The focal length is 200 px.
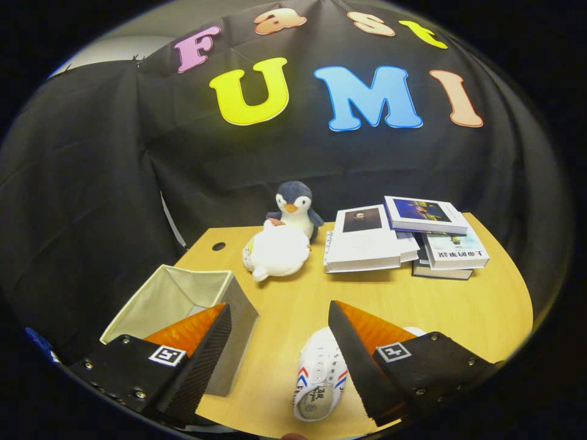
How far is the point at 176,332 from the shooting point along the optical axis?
86 mm

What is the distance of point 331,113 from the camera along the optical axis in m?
0.631

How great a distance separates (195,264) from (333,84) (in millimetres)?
939

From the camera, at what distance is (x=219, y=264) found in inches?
25.63

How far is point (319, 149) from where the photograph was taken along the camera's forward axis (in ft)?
2.350

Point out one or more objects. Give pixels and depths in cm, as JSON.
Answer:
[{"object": "box", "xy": [176, 293], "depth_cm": 38.2}, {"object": "table", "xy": [431, 306], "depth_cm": 31.8}]

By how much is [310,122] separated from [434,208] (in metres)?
0.544

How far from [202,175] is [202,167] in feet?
0.147

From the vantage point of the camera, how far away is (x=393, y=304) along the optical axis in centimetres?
36.3

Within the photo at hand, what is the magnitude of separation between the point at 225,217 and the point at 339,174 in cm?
58.1

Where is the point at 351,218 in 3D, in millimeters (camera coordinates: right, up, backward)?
(182, 6, -606)

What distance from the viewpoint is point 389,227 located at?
1.604ft

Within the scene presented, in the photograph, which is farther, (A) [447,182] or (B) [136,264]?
(B) [136,264]

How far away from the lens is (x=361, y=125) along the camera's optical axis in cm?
62.8

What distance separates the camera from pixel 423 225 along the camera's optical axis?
1.430 feet

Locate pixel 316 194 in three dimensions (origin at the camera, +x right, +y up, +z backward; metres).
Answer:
(0.095, 0.122, -0.812)

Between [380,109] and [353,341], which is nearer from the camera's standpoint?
[353,341]
